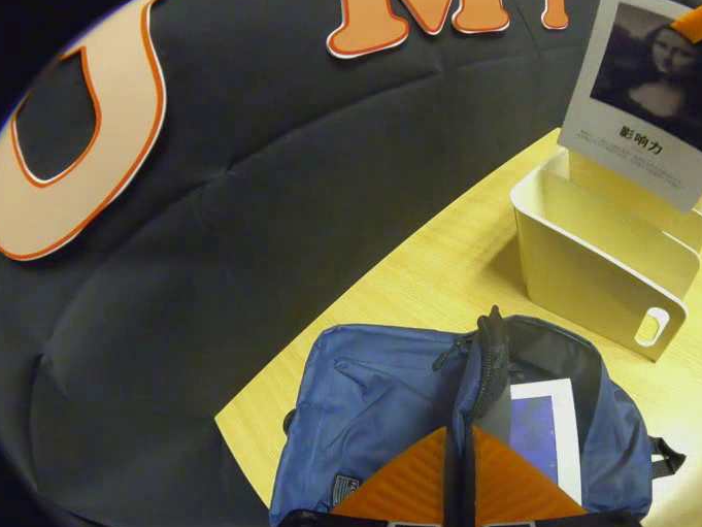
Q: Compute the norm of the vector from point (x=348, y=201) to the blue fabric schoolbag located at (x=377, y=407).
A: Approximately 12.4 inches
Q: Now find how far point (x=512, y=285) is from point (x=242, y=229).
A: Approximately 15.5 inches
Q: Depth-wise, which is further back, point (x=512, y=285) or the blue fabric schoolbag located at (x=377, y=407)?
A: Point (x=512, y=285)
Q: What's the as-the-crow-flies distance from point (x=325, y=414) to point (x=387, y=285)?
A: Approximately 11.6 inches
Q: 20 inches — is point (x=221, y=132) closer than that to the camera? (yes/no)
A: Yes
